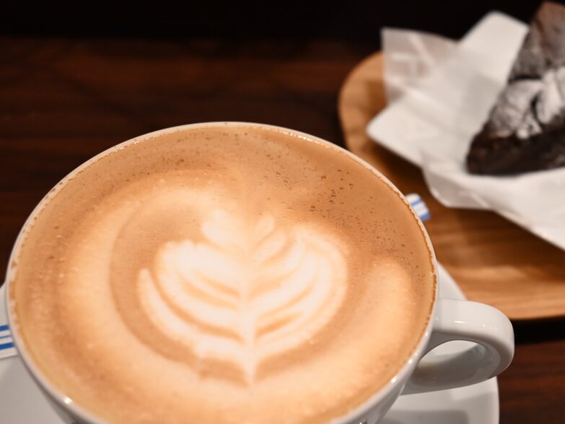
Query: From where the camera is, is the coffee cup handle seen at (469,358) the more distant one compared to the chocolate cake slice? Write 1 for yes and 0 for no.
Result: 0
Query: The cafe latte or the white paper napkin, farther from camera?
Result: The white paper napkin.
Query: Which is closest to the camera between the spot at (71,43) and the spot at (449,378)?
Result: The spot at (449,378).
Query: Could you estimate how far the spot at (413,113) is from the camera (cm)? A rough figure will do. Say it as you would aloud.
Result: Forty-six centimetres.
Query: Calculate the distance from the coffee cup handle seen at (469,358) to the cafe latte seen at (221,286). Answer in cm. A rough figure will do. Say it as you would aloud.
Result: Eight centimetres.
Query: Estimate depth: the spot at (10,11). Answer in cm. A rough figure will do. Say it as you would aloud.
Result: Forty-nine centimetres.
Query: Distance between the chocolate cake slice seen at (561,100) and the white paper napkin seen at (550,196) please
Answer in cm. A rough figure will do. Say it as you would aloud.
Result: Five centimetres.
